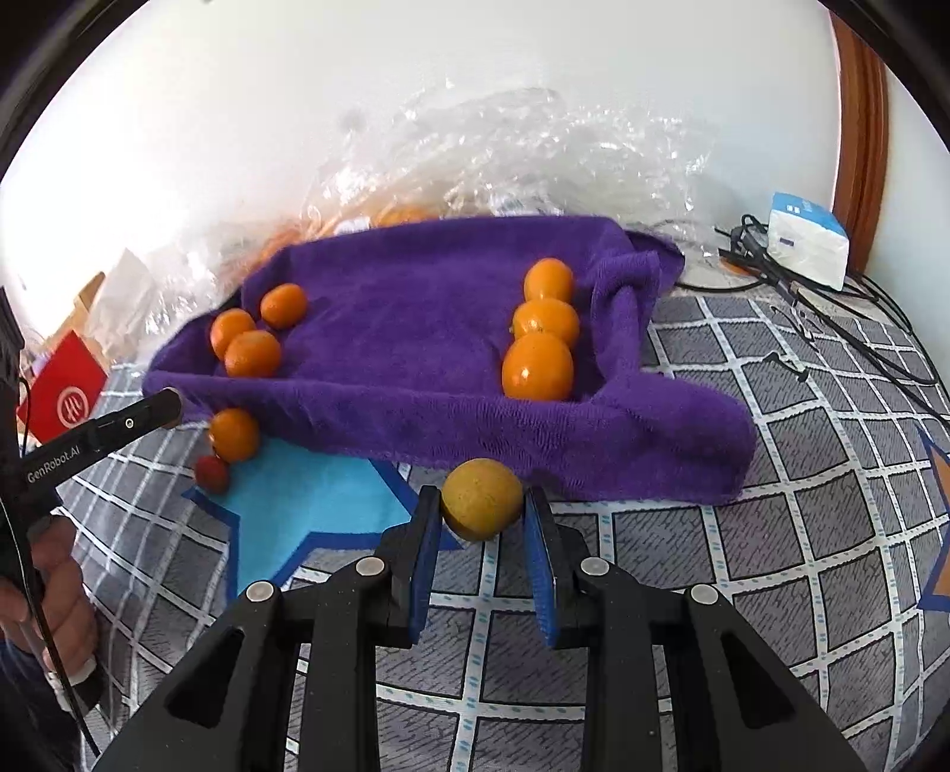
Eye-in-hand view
Ignore everything else; how wide is the yellow-green round fruit near column 483, row 497 in cm? Number only.
2.5
